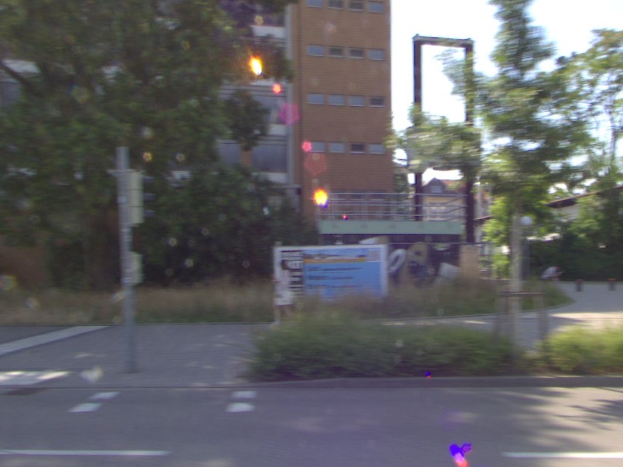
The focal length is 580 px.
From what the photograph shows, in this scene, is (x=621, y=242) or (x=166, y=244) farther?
(x=621, y=242)

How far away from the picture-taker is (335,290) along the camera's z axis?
694 inches

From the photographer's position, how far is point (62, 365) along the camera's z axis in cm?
1028

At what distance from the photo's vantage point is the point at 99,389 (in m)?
8.48

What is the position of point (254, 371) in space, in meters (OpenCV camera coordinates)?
(-0.84, 1.96, 8.53)

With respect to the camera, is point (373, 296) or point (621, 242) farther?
point (621, 242)

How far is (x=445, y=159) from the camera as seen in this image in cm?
826

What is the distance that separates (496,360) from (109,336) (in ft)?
30.1

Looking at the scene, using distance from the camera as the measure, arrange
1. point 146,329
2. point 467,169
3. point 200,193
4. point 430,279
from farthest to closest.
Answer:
point 200,193, point 430,279, point 146,329, point 467,169

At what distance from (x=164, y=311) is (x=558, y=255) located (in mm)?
31878

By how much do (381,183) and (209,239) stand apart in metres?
23.6

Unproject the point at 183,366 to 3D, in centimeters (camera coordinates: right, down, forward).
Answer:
(-212, 216, 981)

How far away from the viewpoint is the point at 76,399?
7735 millimetres

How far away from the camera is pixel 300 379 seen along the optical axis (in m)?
8.32

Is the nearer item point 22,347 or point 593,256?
point 22,347

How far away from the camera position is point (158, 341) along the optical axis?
1255 cm

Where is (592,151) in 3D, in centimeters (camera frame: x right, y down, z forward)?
(418, -119, 827)

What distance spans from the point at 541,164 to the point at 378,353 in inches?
133

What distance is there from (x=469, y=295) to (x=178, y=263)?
14931mm

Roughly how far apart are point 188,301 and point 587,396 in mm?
12739

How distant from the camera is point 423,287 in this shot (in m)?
16.9

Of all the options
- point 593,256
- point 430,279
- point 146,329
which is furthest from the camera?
point 593,256

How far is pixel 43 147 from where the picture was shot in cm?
1678
